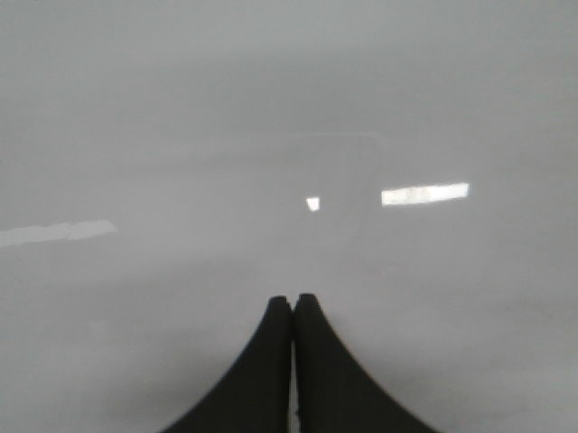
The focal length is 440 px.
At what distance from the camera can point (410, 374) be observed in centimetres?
19.9

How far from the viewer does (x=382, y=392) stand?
0.236 feet

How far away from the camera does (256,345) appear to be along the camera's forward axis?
0.089 m

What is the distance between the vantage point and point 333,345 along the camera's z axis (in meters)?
0.086

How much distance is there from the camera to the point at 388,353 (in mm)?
199

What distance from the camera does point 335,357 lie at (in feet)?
0.270

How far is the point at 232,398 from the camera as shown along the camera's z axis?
7.1 centimetres

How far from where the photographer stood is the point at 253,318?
0.208 meters

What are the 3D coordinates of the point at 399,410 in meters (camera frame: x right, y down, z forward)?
(0.016, 0.030, 0.066)

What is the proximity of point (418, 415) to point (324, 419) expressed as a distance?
151 millimetres

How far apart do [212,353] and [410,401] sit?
0.091 metres

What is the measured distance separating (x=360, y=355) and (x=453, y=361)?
0.040 m

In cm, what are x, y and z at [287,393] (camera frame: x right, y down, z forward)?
(-0.1, 3.2, 7.7)

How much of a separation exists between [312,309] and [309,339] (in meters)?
0.014

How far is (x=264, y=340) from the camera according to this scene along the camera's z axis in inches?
3.56

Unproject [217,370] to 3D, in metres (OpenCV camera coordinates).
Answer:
(-0.035, 0.076, 0.205)
